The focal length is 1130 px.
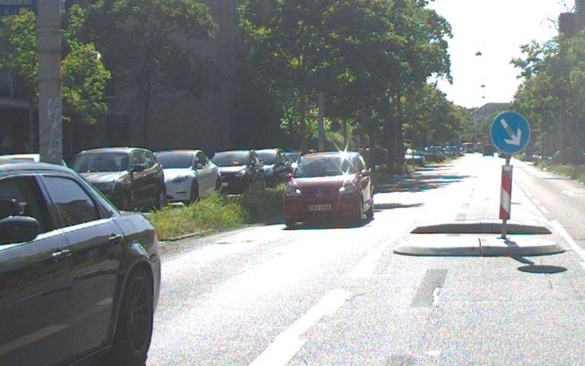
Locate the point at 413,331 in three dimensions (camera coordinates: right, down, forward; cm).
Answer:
(100, 118, 938)

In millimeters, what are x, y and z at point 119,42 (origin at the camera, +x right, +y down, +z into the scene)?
(-9480, -7413, 63956)

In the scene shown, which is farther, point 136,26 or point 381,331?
point 136,26

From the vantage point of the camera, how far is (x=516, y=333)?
9168mm

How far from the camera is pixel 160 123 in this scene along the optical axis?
74.5m

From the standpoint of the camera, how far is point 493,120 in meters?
16.2

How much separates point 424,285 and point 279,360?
4339mm

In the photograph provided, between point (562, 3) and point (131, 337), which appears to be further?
point (562, 3)

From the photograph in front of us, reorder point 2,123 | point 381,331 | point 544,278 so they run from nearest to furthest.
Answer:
point 381,331, point 544,278, point 2,123

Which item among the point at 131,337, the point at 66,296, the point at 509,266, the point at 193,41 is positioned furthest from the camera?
the point at 193,41

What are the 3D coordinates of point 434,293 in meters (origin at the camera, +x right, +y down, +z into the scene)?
(1.46, 1.08, 11.59)

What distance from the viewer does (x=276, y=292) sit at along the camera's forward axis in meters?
12.2

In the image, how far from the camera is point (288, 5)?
37.5 m

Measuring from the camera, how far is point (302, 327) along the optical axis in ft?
31.7

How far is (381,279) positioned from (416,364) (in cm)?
504

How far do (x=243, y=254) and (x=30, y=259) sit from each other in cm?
1025

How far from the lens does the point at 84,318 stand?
7.27 m

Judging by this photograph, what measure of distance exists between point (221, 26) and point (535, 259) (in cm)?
6023

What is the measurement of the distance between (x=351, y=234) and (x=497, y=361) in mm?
12255

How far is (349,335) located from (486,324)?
3.89ft

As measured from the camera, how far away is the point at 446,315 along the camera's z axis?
10.1 metres

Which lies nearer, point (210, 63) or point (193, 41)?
point (210, 63)

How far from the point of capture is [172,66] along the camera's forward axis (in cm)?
6179
